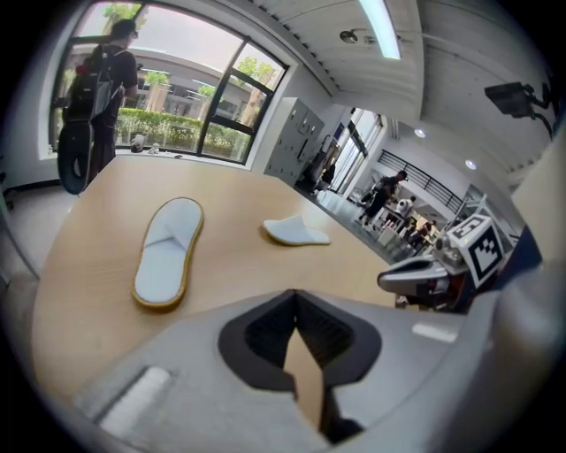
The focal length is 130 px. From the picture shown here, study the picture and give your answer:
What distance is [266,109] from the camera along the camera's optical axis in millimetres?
2006

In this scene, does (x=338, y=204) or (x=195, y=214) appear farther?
(x=338, y=204)

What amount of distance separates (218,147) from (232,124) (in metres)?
0.471

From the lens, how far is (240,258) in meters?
0.248

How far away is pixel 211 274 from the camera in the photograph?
19.3 cm

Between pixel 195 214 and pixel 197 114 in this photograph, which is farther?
pixel 197 114

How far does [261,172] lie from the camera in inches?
86.12

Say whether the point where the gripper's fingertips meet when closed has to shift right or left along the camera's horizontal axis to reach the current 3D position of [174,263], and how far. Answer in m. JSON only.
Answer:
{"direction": "left", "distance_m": 0.177}

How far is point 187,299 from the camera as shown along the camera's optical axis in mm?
142

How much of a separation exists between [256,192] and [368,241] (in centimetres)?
256.4

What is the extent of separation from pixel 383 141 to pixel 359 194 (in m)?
3.222

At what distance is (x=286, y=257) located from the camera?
0.309 m

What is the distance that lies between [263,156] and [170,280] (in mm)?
2355

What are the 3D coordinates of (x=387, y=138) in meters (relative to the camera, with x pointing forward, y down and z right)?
(5.699, -4.870, 5.668)

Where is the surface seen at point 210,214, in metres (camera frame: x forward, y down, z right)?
(0.311, -0.025, -0.198)

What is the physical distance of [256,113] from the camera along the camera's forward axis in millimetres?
2036

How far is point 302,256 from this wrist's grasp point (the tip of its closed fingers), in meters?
0.234

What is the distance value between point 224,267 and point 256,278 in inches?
2.41

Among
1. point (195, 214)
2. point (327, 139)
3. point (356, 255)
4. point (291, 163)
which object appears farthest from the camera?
point (327, 139)

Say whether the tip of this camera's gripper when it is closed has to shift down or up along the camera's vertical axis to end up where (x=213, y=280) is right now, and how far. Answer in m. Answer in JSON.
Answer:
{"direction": "down", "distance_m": 0.036}

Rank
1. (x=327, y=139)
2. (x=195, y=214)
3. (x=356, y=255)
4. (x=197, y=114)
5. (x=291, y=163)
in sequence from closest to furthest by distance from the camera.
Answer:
(x=195, y=214) → (x=356, y=255) → (x=197, y=114) → (x=291, y=163) → (x=327, y=139)

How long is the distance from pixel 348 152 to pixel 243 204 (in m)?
5.819

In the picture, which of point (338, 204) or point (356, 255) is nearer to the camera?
point (356, 255)

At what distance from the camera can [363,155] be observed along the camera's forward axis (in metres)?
5.659

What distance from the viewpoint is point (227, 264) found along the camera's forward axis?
225 millimetres

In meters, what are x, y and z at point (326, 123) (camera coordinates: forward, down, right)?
(2.733, -2.471, 0.956)

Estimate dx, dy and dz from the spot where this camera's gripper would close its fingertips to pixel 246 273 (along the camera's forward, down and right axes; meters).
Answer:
(0.116, 0.036, -0.082)
